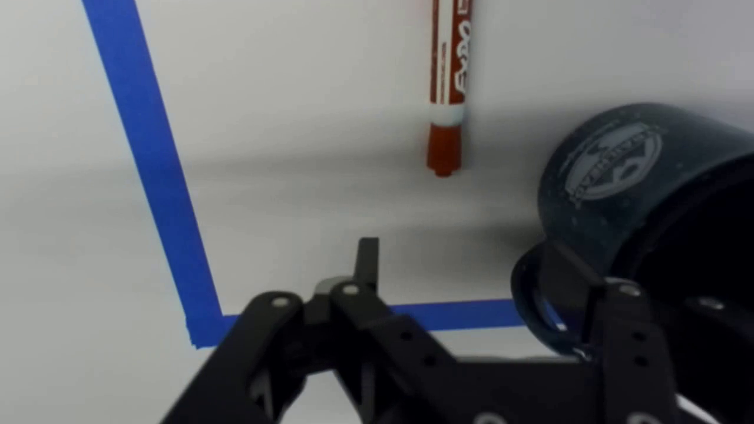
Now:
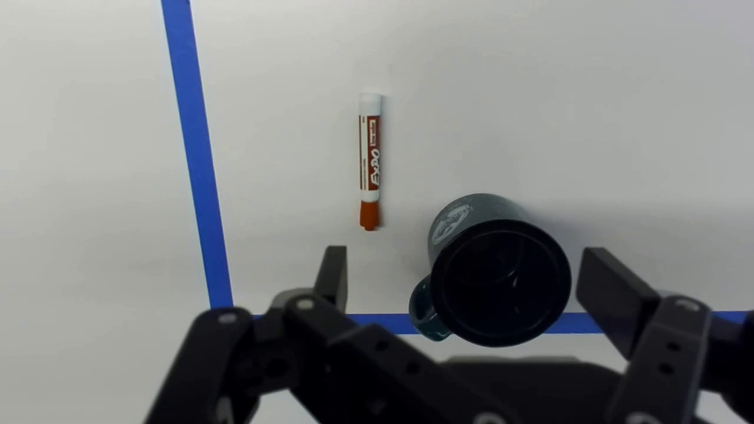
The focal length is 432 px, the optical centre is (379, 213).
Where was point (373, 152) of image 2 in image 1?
[462, 27]
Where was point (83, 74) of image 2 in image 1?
out of view
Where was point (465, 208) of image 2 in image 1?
[644, 130]
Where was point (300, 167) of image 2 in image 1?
[321, 65]
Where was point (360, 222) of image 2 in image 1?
[428, 163]
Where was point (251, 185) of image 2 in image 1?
[233, 103]
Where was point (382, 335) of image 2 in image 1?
on the gripper
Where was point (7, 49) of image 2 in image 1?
out of view
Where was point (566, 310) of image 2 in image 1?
hidden
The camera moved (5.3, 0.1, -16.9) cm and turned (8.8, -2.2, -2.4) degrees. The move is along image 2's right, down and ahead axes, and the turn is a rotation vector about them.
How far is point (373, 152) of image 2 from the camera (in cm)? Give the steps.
In image 1: (462, 27)
Lens distortion: small
Without the rotation = (462, 27) rotated by (-8.8, 2.2, 2.4) degrees = (481, 104)
Shift in x = 481 − 373 = 108 px
Pixels from centre = 481 − 379 = 102 px
Depth = (focal length × move right − pixels from centre × move ahead) / shift = (432 × 5.3 − 102 × (-16.9)) / 108 = (2289.6 − (-1723.8)) / 108 = 4013.4 / 108 = 37.2 cm
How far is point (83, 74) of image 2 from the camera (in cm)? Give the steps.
In image 1: out of view, so can't triangulate
Depth ≈ 37.1 cm
